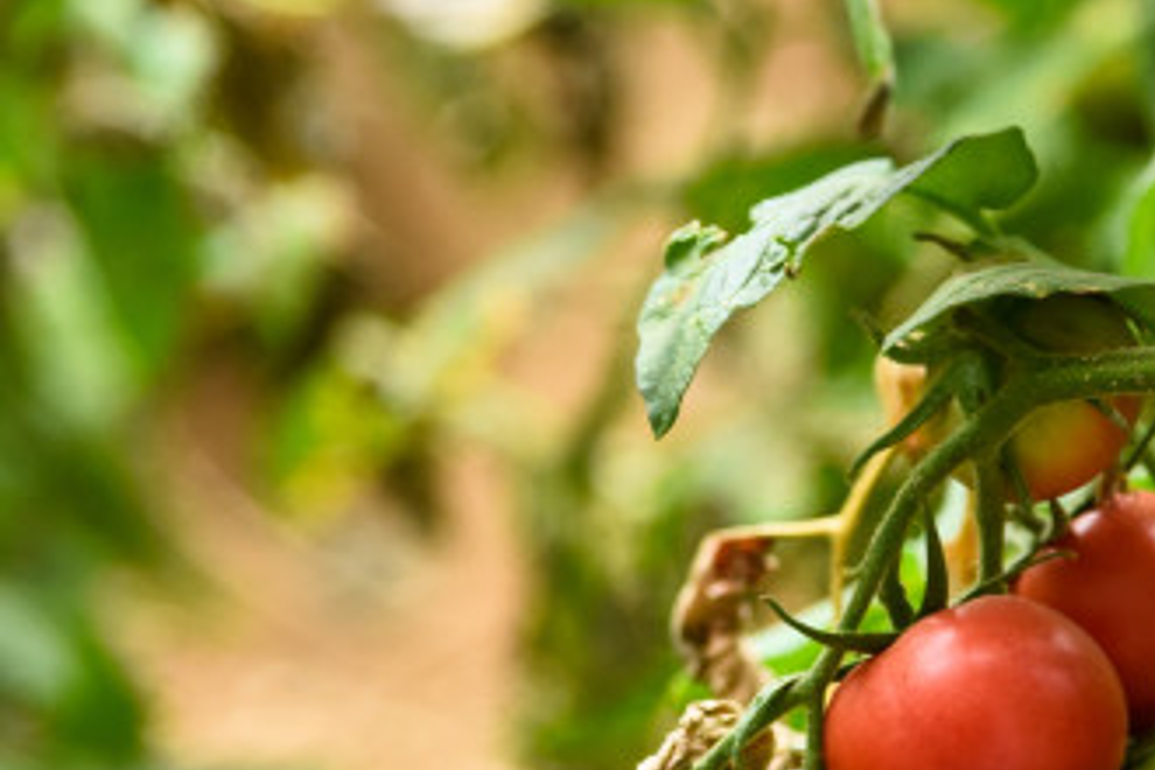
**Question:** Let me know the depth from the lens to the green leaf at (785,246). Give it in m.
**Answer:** 0.847 meters

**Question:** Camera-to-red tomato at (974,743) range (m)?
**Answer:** 0.833 meters

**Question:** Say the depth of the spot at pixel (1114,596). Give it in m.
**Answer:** 0.897 meters

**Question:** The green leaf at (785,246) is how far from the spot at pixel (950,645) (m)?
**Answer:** 0.084 meters

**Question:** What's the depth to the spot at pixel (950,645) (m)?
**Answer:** 0.844 meters

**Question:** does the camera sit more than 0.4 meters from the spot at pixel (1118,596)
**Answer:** Yes

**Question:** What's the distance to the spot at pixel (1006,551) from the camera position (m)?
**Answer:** 0.936 meters

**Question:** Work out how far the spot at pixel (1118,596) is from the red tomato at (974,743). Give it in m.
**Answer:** 0.077 meters

